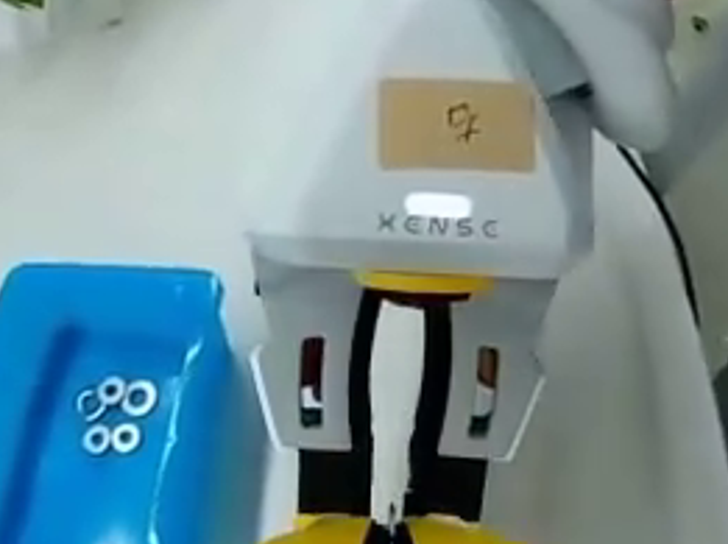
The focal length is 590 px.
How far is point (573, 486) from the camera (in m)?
0.247
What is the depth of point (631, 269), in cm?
32.8
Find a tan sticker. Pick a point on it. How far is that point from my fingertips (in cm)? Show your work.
Where the fingertips would meet: pixel (400, 532), depth ~ 11.6 cm
Tan sticker: pixel (436, 124), depth ~ 9.3 cm
Ahead = object depth - fingertip depth = 9.3 - 11.6 = -2.3 cm
Right of the fingertips ~ 0.5 cm
Down from the fingertips ~ -8.0 cm
Distance = sqrt(ahead**2 + right**2 + down**2) = sqrt((-2.3)**2 + 0.5**2 + (-8.0)**2) = 8.3 cm
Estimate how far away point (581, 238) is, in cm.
9.8
